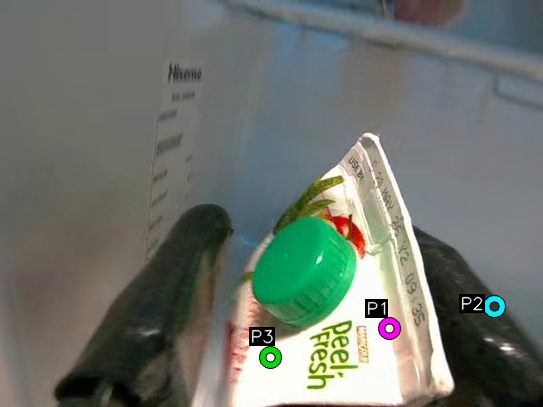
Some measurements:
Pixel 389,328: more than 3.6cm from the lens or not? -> Yes
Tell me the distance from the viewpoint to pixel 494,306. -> Around 6.0cm
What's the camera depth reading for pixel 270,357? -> Around 7.9cm
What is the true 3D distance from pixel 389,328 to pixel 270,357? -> Around 2.9cm
